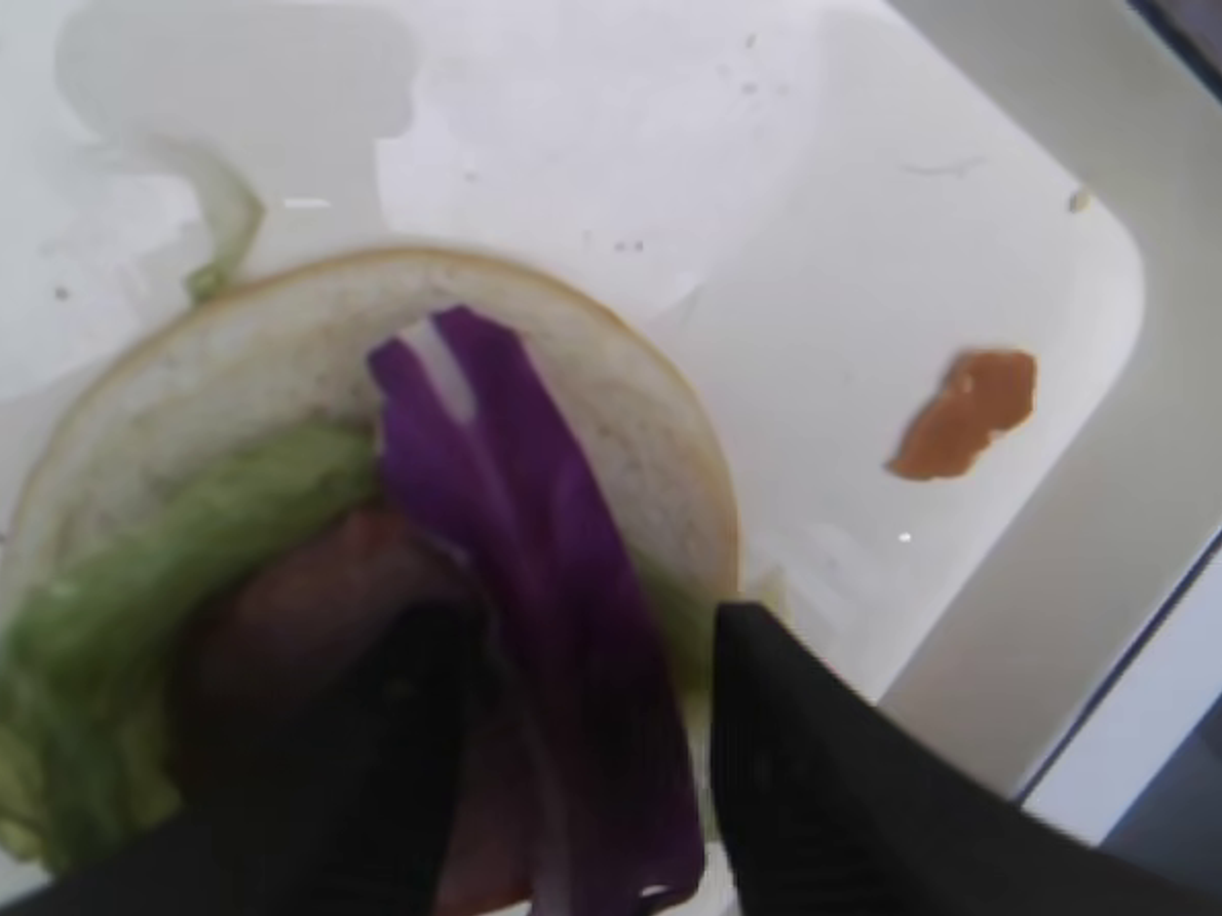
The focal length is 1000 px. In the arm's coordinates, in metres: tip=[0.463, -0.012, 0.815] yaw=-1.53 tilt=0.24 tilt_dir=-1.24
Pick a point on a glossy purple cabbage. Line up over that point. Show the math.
Glossy purple cabbage: at (535, 680)
Going straight down, the gripper lands at: (588, 677)
Error right in the image ~ -0.008 m
Error up in the image ~ 0.006 m
Image right, in the arm's axes = (cos(yaw), sin(yaw)) = (cos(-1.53), sin(-1.53)) = (0.041, -0.999)
Image up, in the arm's axes = (-sin(yaw), cos(yaw)) = (0.999, 0.041)
Move = error right * image right + error up * image up = -0.008 * (0.041, -0.999) + 0.006 * (0.999, 0.041) = (0.006, 0.008) m
Target = tip + move = (0.463, -0.012) + (0.006, 0.008) = (0.469, -0.004) m
Distance to move = sqrt(0.006**2 + 0.008**2) = 0.010 m
Already lined up (within 0.02 m)? 0.010 < 0.02, so yes
